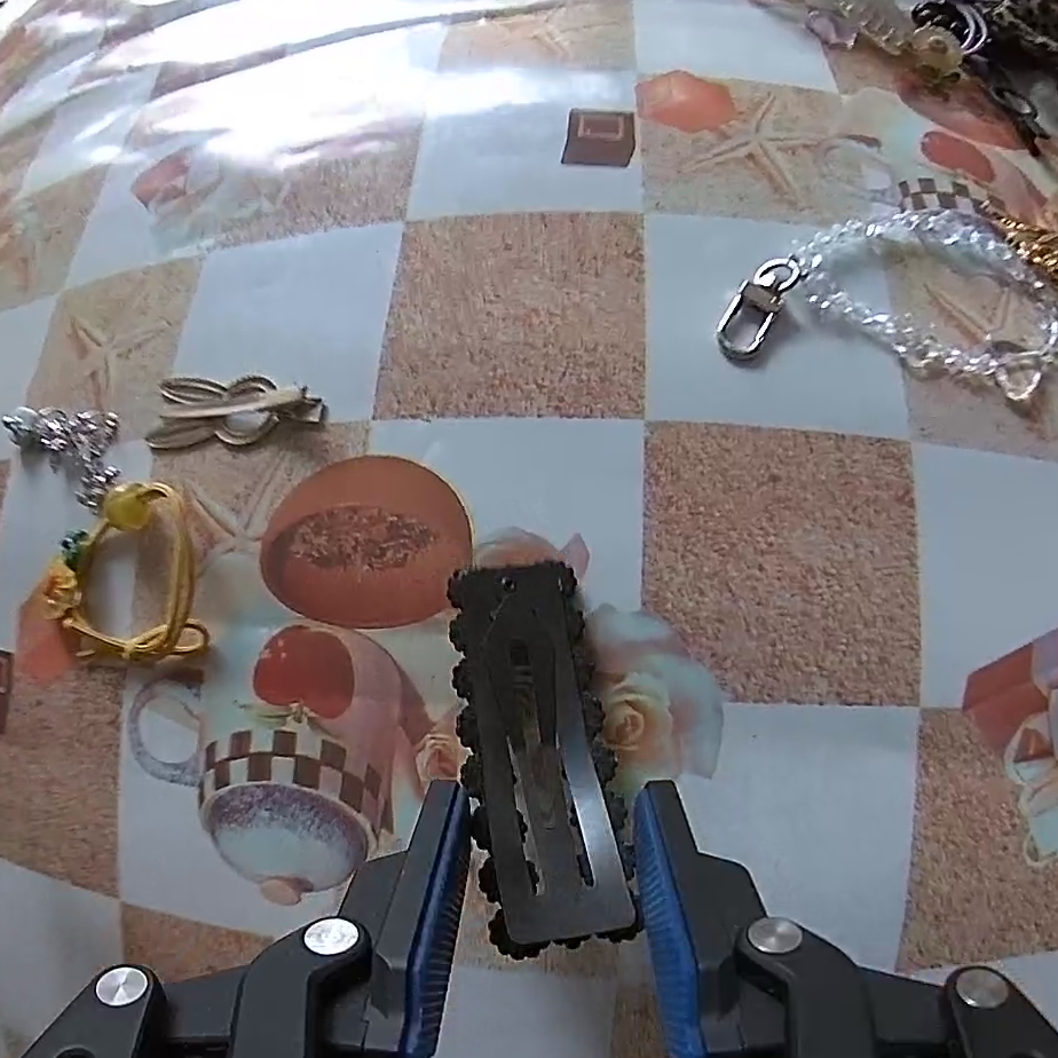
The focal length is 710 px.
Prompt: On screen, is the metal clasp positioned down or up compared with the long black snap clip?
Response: up

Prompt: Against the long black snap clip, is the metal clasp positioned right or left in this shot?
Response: right

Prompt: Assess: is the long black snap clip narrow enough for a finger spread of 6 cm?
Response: yes

